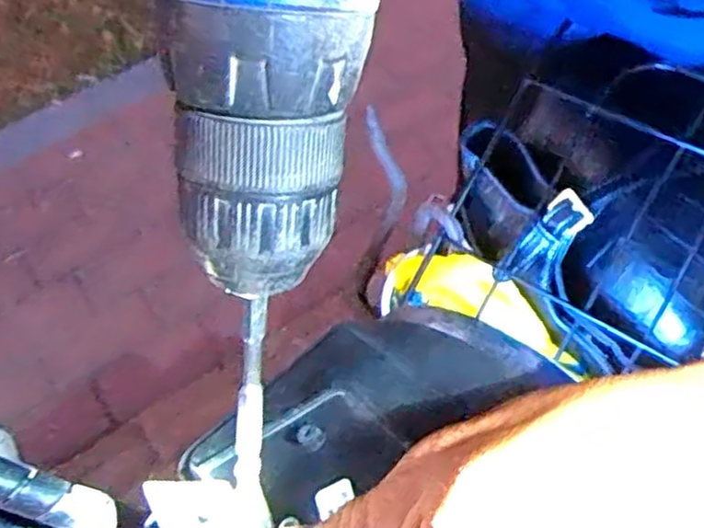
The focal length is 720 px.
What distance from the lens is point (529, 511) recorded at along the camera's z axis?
0.151 m

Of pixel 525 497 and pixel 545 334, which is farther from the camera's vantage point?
pixel 545 334

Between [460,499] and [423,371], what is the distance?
4.83 inches

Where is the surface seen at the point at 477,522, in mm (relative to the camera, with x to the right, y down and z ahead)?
(26, 54, 150)

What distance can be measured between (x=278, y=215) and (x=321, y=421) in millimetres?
110

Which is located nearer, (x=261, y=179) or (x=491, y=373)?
(x=261, y=179)

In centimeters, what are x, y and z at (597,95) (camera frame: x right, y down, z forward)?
(15.3, -10.5, 44.8)

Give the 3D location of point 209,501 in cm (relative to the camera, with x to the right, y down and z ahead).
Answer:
(-4.2, 7.1, 21.6)

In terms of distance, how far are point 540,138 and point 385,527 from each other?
1.111 feet

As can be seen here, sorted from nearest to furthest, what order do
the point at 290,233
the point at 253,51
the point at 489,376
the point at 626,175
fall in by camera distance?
the point at 253,51
the point at 290,233
the point at 489,376
the point at 626,175

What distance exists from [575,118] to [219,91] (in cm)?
35.0

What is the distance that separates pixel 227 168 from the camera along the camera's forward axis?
161mm

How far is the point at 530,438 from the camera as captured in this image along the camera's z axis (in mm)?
156

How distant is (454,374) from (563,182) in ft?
0.749

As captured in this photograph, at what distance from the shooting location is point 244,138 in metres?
0.160

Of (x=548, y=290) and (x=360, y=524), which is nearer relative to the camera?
(x=360, y=524)

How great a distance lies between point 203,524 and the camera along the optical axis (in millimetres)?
207

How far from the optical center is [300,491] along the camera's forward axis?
0.235 m

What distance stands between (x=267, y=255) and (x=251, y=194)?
0.051 feet

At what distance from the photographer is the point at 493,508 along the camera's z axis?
0.151 metres

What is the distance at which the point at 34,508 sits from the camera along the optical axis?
0.702ft

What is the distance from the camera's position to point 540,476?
0.503 ft

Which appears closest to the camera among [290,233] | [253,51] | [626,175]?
[253,51]
